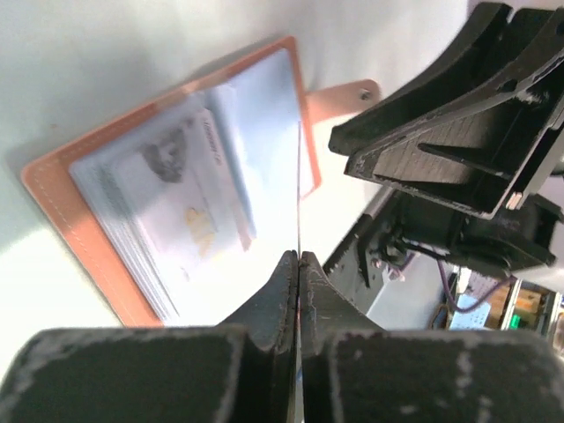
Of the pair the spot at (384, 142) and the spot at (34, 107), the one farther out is the spot at (384, 142).
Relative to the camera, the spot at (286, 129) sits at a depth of 22.9 centimetres.
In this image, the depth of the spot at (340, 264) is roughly 35.2 centimetres.
